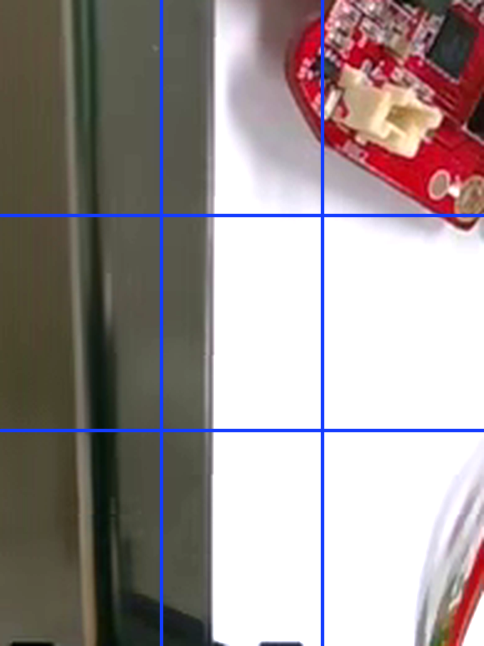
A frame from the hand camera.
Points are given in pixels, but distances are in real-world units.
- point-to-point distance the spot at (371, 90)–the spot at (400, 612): 3.3 inches.
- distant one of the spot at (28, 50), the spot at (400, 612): The spot at (400, 612).
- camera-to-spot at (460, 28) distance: 4.2 inches.
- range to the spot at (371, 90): 3.9 inches.
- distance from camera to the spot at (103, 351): 3.0 inches.
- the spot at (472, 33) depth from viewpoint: 4.3 inches.
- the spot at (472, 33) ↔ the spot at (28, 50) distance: 2.0 inches.
